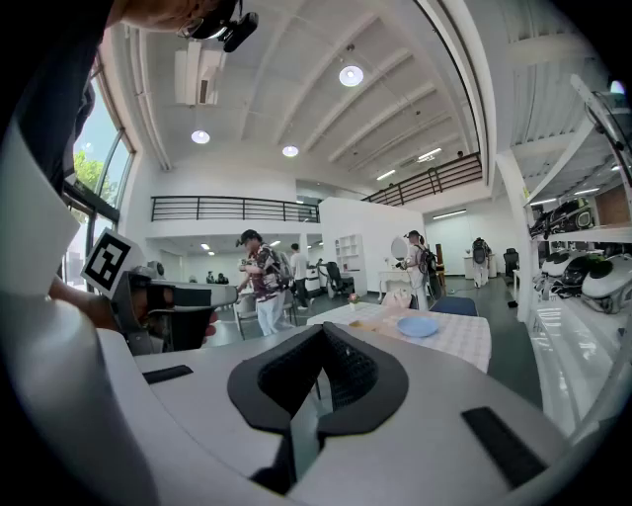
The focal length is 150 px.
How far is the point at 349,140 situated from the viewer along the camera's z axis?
17.841ft

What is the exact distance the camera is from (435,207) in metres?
3.844

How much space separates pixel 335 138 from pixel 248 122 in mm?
3489

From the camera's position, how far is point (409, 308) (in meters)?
1.068

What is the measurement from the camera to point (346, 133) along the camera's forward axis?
16.877ft

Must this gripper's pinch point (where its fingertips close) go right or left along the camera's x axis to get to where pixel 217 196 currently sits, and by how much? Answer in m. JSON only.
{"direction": "left", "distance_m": 3.437}

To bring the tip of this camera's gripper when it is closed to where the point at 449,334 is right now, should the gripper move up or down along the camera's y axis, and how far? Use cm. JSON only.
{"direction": "down", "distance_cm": 39.2}

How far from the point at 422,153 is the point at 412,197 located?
11.076 ft

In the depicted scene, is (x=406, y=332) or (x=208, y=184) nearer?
(x=406, y=332)

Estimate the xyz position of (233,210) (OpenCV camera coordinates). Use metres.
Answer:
(-2.930, -1.409, 4.511)

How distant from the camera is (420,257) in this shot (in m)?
2.163

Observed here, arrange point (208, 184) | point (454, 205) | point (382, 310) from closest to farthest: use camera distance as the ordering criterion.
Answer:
1. point (382, 310)
2. point (454, 205)
3. point (208, 184)

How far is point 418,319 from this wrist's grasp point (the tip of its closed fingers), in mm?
1042

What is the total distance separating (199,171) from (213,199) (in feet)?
4.065

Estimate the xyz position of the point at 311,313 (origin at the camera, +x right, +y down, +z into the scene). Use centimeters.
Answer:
(-21.2, 146.5, 336.3)

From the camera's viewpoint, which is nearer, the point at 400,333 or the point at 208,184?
the point at 400,333

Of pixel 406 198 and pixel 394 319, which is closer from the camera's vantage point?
pixel 394 319

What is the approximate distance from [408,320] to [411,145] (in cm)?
791.4

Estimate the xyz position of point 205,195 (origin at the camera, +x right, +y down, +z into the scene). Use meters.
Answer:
(-3.785, -1.871, 4.038)

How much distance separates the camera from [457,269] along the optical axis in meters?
4.026

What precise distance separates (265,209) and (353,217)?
3115 mm

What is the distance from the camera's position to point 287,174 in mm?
5704

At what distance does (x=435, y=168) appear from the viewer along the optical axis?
367.2cm

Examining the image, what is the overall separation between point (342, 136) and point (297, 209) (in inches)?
142.86

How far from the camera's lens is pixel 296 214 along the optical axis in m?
5.810

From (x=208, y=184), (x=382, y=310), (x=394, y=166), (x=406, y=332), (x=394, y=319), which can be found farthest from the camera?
(x=394, y=166)

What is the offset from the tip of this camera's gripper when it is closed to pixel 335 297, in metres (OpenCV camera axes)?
(0.468, 1.391, 4.419)
